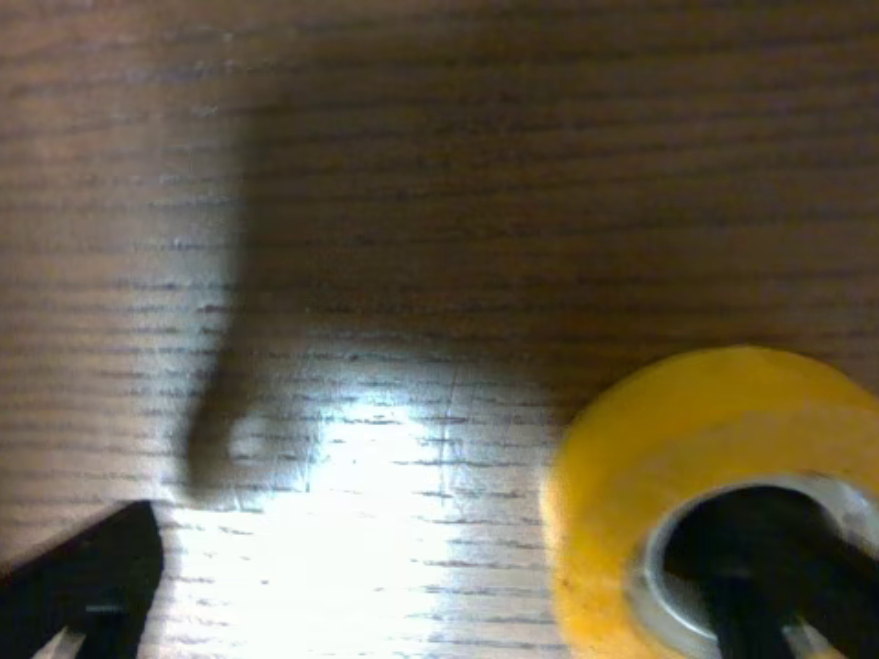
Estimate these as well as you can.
In the photo, the tape roll is found to the right of the gripper.
From where the picture was taken, the tape roll is about 0.07 meters away.
